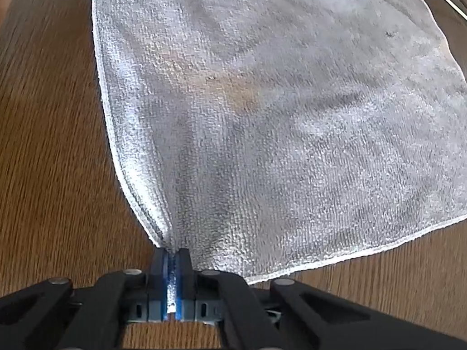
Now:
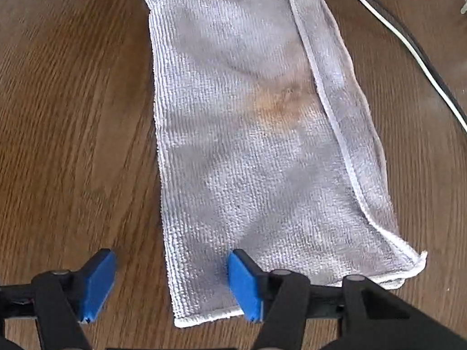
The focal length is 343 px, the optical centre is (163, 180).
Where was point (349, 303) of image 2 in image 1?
on the gripper
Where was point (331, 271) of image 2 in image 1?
out of view
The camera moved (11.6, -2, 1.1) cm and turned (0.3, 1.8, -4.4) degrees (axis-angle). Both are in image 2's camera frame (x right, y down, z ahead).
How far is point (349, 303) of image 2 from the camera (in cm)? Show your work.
In image 1: it moves with the camera, so can't triangulate
Depth ≈ 7.4 cm
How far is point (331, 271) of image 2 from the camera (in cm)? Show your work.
In image 1: out of view, so can't triangulate
Depth ≈ 15.3 cm
